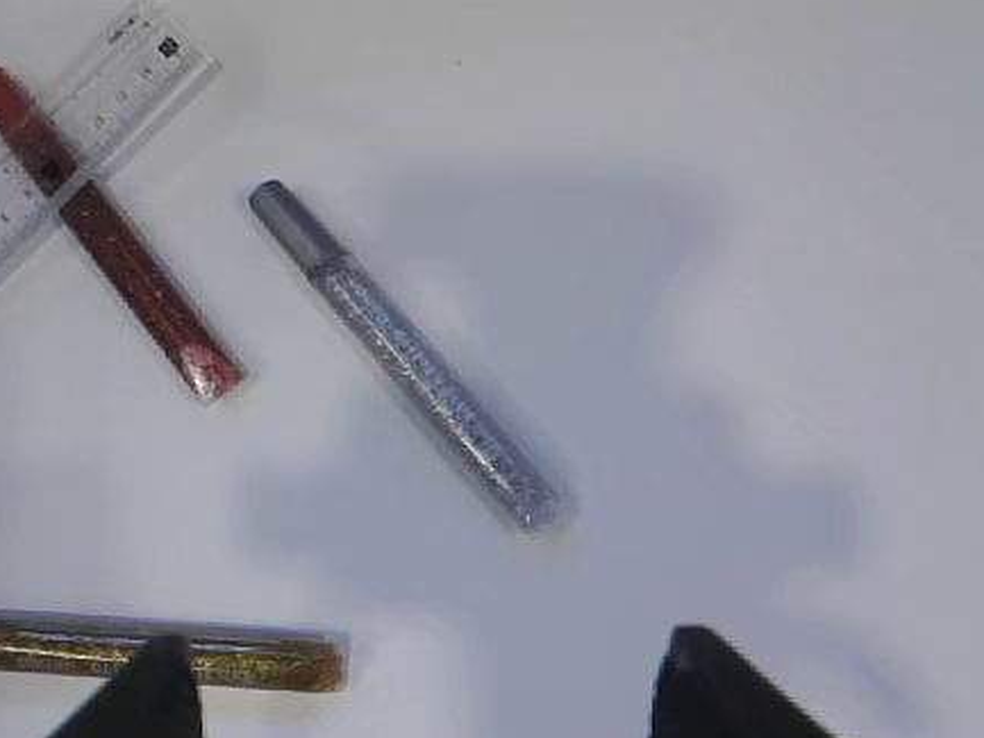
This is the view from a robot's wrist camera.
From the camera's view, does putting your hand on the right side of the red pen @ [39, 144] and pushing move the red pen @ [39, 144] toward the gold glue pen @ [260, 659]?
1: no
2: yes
1
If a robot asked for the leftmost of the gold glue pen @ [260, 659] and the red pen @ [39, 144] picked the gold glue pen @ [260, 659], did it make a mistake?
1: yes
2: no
1
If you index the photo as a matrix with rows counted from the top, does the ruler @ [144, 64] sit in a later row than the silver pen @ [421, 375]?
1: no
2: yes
1
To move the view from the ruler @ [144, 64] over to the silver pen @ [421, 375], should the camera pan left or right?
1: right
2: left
1
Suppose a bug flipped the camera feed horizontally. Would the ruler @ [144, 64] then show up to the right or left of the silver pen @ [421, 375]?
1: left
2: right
2
